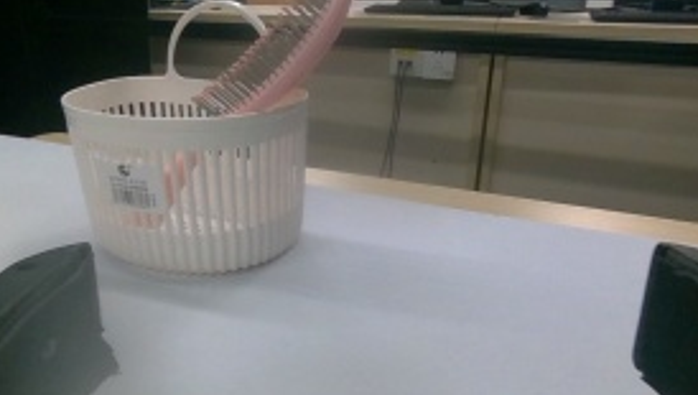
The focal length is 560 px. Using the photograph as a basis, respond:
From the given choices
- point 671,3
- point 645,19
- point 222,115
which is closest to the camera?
point 222,115

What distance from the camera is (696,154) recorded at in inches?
53.05

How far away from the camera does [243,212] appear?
32.6cm

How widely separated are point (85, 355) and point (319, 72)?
1.568 m

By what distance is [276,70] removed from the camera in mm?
307

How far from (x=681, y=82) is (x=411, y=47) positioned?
2.059ft

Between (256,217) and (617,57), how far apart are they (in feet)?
4.042

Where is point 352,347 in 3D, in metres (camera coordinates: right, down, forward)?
(0.001, 0.075, 0.274)

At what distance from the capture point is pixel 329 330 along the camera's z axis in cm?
28.7

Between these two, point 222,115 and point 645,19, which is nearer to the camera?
point 222,115

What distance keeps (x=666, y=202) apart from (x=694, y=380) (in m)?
1.514

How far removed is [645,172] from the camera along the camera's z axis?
4.598ft

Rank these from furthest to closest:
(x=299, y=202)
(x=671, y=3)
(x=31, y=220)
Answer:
1. (x=671, y=3)
2. (x=31, y=220)
3. (x=299, y=202)

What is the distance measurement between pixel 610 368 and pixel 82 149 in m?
0.309

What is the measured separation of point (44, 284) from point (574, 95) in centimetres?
148.6

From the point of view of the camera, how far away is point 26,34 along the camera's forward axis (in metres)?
1.419

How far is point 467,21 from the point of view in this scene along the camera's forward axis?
56.15 inches

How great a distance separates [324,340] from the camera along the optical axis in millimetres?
279

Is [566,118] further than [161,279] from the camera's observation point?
Yes

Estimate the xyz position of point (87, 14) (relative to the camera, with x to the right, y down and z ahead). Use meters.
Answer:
(-0.668, -0.468, 1.390)

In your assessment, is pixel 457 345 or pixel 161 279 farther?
pixel 161 279

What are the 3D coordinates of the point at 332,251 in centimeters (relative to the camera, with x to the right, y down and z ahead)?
(-1.2, 3.6, 37.2)

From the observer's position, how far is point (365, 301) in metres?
0.314
